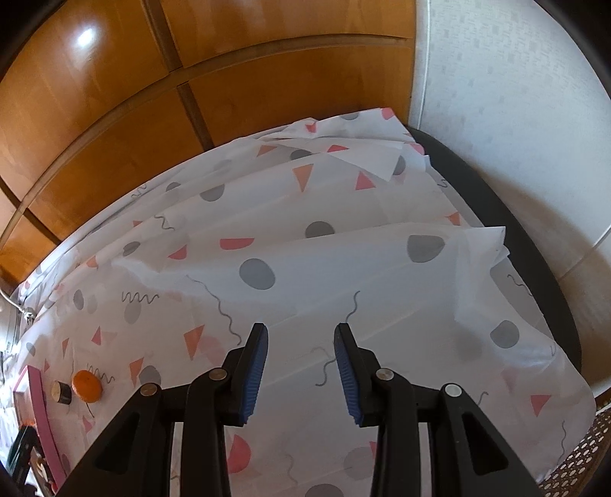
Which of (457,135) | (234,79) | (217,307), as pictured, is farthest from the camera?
(457,135)

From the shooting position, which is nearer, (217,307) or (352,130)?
(217,307)

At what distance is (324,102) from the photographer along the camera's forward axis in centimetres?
31.5

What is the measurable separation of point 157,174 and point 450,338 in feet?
1.460

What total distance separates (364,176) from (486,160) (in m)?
0.236

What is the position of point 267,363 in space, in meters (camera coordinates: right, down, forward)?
(-0.027, 0.081, 0.184)

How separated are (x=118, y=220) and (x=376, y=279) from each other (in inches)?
15.03

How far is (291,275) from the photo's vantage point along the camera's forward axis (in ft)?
0.625

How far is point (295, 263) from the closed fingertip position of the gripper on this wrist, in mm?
68

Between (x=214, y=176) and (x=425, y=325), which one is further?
(x=214, y=176)

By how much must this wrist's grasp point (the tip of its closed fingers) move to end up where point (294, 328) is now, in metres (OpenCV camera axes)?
(-0.006, 0.016, 0.067)

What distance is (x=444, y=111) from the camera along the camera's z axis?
29.4 centimetres

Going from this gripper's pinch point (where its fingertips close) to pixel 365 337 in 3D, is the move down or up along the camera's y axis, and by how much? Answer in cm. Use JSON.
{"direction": "down", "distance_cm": 2.1}

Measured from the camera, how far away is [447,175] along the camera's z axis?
273mm

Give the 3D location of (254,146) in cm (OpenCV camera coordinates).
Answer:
(-6.8, -17.7, 31.0)

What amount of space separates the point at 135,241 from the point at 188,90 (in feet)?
0.713

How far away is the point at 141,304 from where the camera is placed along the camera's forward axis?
9.05 inches

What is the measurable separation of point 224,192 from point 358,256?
0.166 meters

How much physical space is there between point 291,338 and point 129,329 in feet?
0.642

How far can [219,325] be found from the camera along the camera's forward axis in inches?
8.15

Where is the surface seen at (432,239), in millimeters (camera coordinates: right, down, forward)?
(100, -21, 157)

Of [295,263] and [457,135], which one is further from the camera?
[457,135]

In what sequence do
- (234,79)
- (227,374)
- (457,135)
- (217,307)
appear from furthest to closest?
(457,135)
(234,79)
(217,307)
(227,374)

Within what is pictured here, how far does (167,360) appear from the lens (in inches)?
7.65

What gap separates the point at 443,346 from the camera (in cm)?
16.8

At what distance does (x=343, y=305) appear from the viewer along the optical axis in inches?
7.65

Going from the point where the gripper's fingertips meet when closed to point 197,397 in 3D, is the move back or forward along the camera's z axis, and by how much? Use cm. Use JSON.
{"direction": "back", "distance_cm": 6.7}
